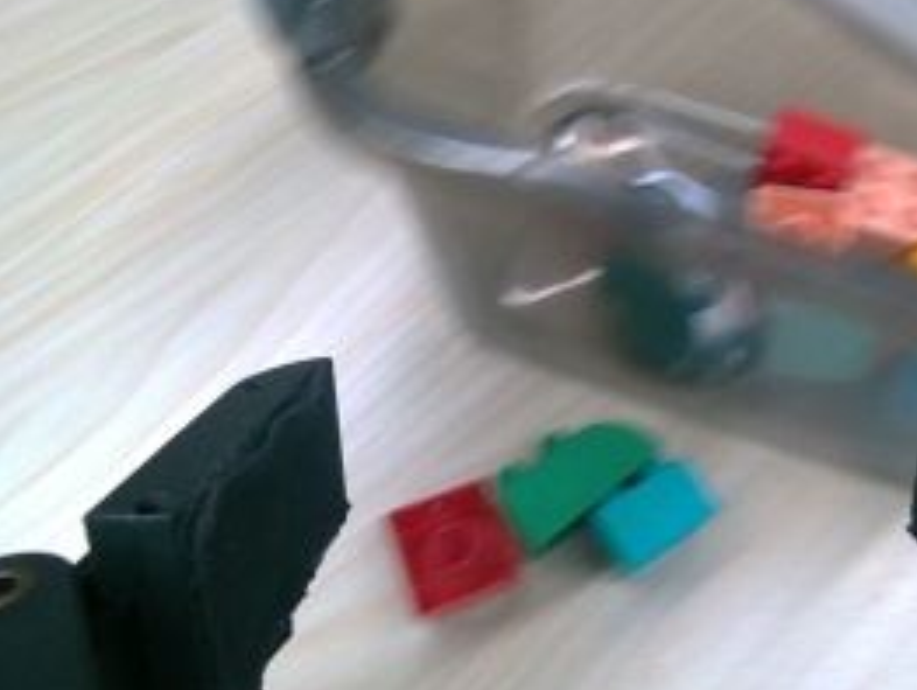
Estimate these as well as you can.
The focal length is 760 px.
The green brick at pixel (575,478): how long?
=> Around 0.046 m.
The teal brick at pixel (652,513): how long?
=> Around 0.032 m.
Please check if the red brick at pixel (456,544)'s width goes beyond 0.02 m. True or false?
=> True.
